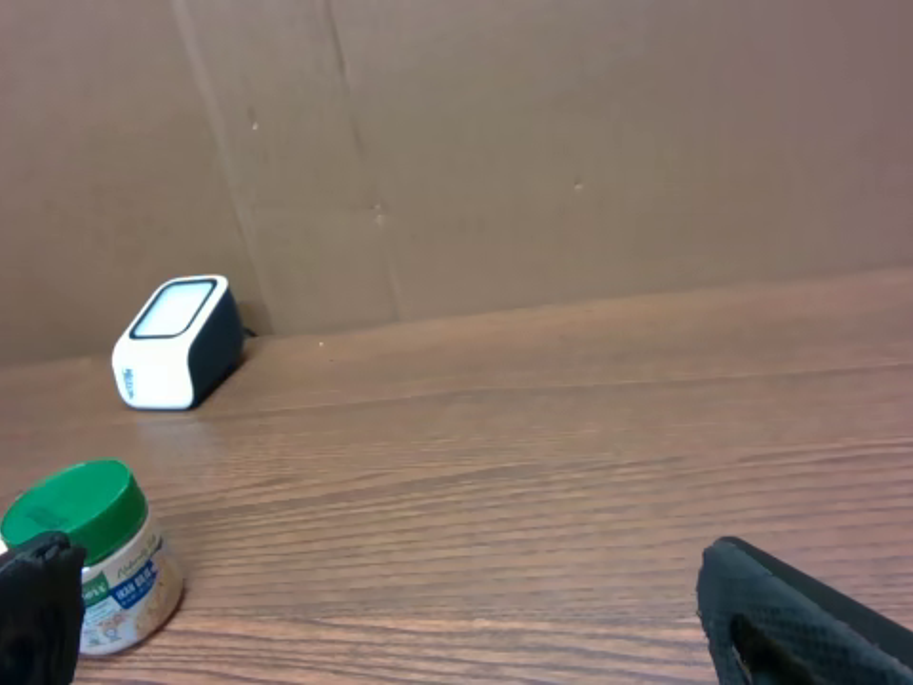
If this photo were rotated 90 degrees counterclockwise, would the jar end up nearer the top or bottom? bottom
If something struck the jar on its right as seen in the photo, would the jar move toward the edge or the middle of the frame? the edge
